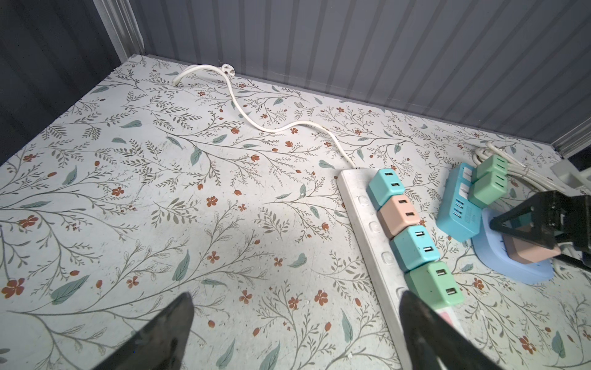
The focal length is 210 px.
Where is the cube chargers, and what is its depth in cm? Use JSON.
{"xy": [414, 246], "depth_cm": 24.7}
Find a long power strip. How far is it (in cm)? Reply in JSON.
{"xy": [367, 220], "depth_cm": 30.4}
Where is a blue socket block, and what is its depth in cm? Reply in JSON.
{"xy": [457, 214], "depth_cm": 33.6}
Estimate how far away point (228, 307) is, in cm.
23.9
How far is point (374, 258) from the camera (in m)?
0.275
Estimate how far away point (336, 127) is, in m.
0.460
